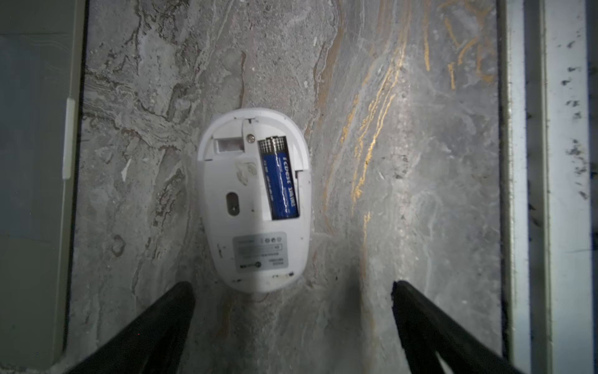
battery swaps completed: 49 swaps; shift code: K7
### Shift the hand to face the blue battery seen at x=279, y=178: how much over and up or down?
0.8 cm left, 3.8 cm up

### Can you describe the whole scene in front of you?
A white computer mouse lies upside down on a grey, marble-like surface with some golden veins, and a blue battery sits in its open compartment. Pale strips run along the right side, and a greenish-grey panel is at the left. Two dark gripper fingers reach in from the bottom of the view.

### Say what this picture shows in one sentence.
A white computer mouse lies upside down on a grey marbled surface, with its battery compartment open and a blue battery inside.

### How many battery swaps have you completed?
I have completed 49 battery swaps.

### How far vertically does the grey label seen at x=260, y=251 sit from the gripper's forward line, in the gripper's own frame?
0.3 cm up

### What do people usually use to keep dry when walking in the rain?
An umbrella or raincoat

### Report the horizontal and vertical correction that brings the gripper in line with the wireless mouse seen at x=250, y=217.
2.3 cm left, 2.0 cm up

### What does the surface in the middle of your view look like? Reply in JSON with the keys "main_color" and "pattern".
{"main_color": "grey", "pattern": "marble-like with veins"}

